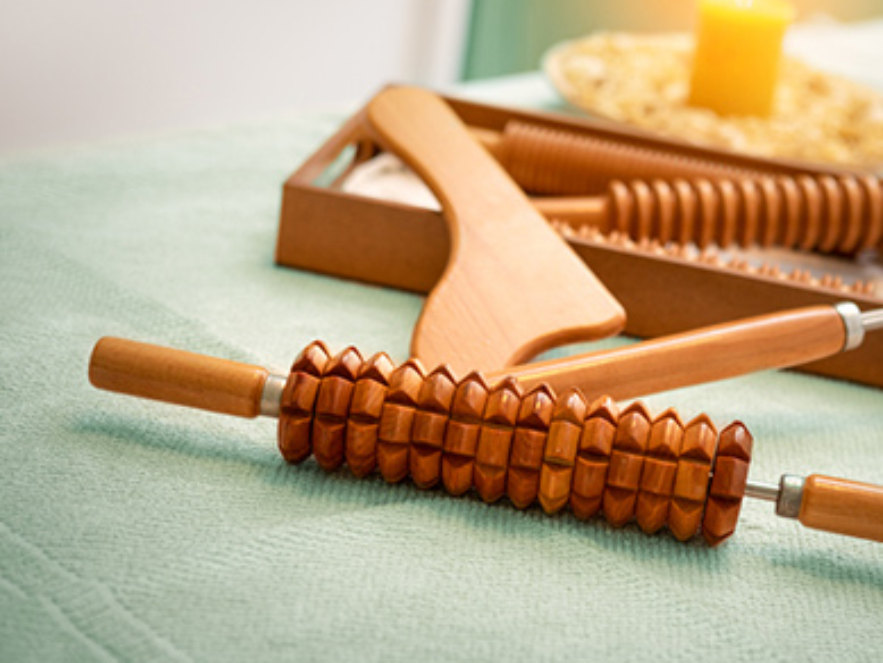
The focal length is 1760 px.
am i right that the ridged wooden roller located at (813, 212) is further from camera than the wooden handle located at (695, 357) Yes
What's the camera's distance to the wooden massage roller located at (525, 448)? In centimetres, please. Roughly 73.8 centimetres
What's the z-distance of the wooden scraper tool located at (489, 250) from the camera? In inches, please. Roughly 35.5 inches
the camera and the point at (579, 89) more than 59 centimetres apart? Yes
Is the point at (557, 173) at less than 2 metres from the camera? Yes
